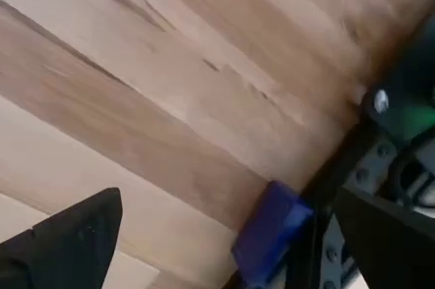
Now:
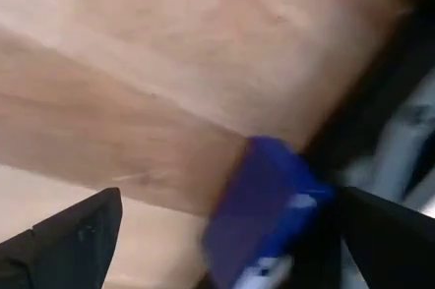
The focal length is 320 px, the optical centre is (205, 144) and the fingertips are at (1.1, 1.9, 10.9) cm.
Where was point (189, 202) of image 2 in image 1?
[230, 219]
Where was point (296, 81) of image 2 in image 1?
[297, 151]
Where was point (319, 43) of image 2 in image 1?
[309, 133]
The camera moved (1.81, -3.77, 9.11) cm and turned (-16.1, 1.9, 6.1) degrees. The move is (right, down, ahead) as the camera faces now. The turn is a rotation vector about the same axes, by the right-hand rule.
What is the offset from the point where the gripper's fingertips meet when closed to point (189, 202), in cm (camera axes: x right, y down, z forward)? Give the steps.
Match in image 1: (230, 219)
Lens distortion: small
With the camera's turn undone = (230, 219) rotated by (16.1, -1.9, -6.1) degrees = (222, 125)
Shift in y = 125 - 202 = -77 px
Pixels from centre = 125 - 144 = -19 px
Depth = (focal length · move down - pixels from centre · move ahead) / shift = (320 · (-3.77) - (-19) · 9.11) / (-77) = (-1206.4 - (-173.09)) / (-77) = -1033.31 / (-77) = 13.4 cm
Right of the camera = (x - centre x) · depth / focal length = (189 - 205) · 13.4 / 320 = -0.7 cm
Down from the camera = (y - centre y) · depth / focal length = (202 - 144) · 13.4 / 320 = 2.4 cm
Offset = (right, down, depth) - fingertips = (-0.7, 2.4, 13.4) - (1.1, 1.9, 10.9) = (-1.8, 0.5, 2.5) cm
Between the fingers? no
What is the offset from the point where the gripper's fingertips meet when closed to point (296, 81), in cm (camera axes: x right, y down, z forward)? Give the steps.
Match in image 1: (297, 151)
Lens distortion: small
With the camera's turn undone = (297, 151) rotated by (16.1, -1.9, -6.1) degrees = (284, 50)
Shift in y = 50 - 81 = -31 px
Pixels from centre = 50 - 144 = -94 px
Depth = (focal length · move down - pixels from centre · move ahead) / shift = (320 · (-3.77) - (-94) · 9.11) / (-31) = (-1206.4 - (-856.34)) / (-31) = -350.06 / (-31) = 11.3 cm
Right of the camera = (x - centre x) · depth / focal length = (296 - 205) · 11.3 / 320 = 3.2 cm
Down from the camera = (y - centre y) · depth / focal length = (81 - 144) · 11.3 / 320 = -2.2 cm
Offset = (right, down, depth) - fingertips = (3.2, -2.2, 11.3) - (1.1, 1.9, 10.9) = (2.1, -4.1, 0.4) cm
Between the fingers? no
